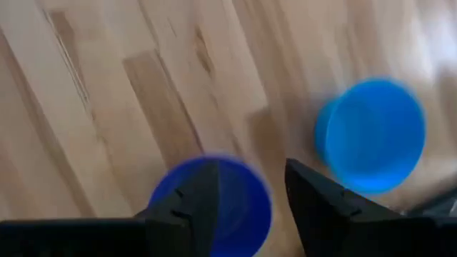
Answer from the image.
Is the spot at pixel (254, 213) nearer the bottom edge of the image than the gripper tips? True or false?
True
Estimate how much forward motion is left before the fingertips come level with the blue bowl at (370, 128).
0.164 metres
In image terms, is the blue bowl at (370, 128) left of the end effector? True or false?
False
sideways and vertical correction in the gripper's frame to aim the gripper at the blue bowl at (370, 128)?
Right by 0.154 metres; down by 0.040 metres
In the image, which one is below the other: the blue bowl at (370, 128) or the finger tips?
The finger tips
